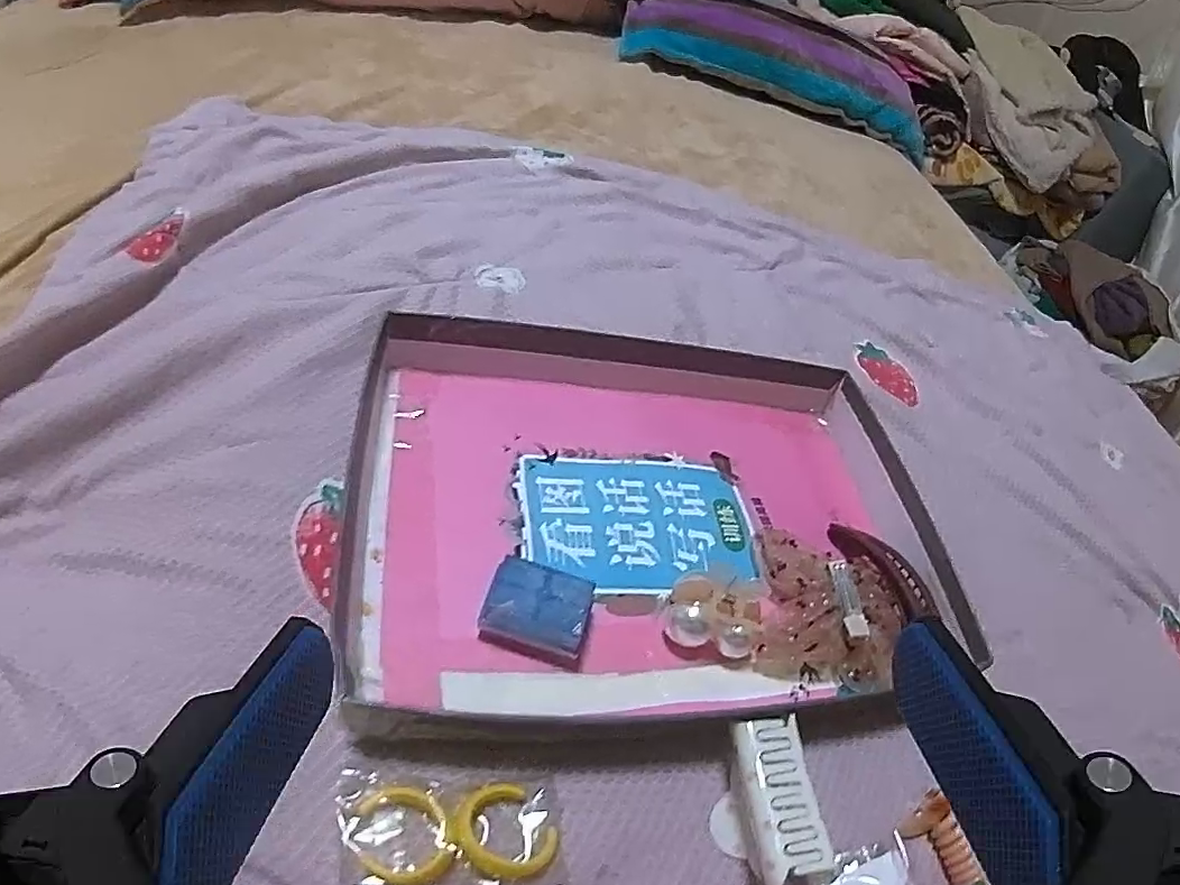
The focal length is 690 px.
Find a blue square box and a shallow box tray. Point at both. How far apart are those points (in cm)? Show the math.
Blue square box: pixel (537, 610), depth ≈ 27.5 cm
Shallow box tray: pixel (610, 350), depth ≈ 40.9 cm
Offset in the image plane ≈ 12.6 cm
Depth offset = 40.9 − 27.5 = 13.4 cm
Straight-line distance = √(offset in the image plane² + depth offset²) = √(12.6² + 13.4²) = 18.4 cm
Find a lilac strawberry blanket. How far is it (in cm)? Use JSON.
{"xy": [49, 442], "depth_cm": 26.3}
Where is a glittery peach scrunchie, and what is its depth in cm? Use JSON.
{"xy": [818, 610], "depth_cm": 30.8}
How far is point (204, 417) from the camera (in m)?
0.31
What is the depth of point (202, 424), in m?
0.31
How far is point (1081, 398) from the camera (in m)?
0.62
